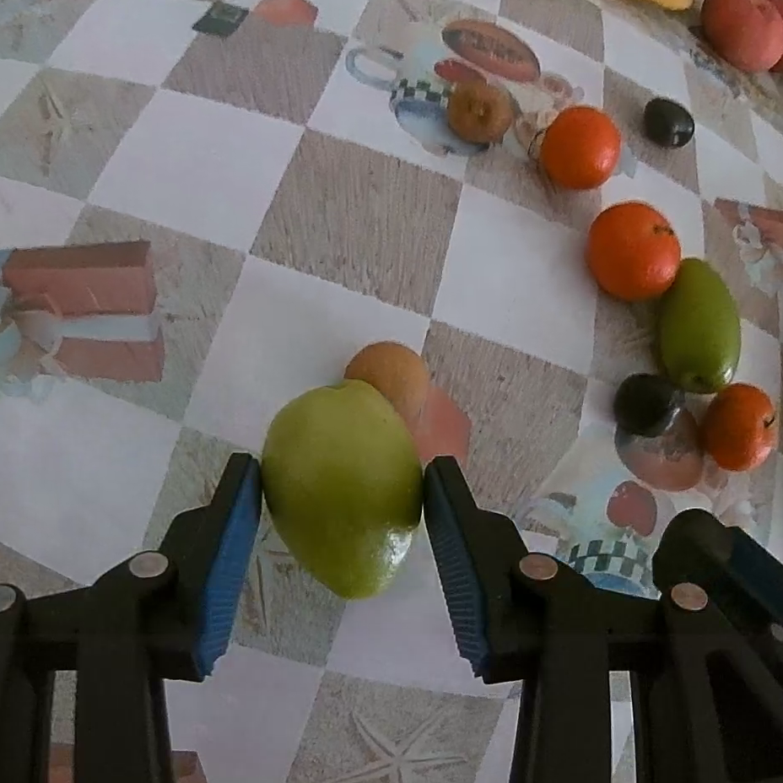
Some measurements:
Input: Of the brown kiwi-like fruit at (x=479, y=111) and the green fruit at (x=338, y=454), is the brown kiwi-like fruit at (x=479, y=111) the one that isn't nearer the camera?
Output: Yes.
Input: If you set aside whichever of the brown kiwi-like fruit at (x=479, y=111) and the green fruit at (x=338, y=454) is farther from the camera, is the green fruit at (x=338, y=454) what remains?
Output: Yes.
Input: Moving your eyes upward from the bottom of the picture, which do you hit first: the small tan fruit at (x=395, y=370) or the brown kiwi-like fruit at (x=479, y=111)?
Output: The small tan fruit.
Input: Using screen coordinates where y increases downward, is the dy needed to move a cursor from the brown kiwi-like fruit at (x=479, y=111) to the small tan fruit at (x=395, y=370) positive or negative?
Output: Positive.
